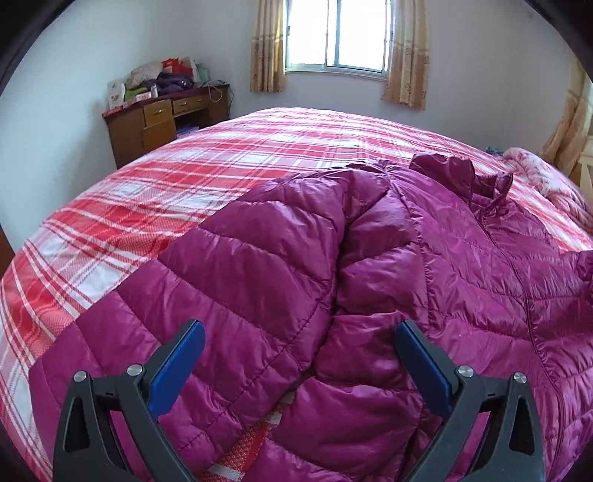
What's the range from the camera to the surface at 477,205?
26.4 centimeters

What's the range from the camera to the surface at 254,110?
194.9 centimeters

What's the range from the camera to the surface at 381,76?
145.4 centimeters

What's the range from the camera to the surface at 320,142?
49.0 centimeters

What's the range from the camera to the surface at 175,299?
13.7 centimeters

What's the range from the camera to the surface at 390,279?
13.3 centimeters

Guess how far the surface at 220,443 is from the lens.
8.3 centimeters

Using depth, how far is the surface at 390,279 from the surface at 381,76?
216.1 centimeters

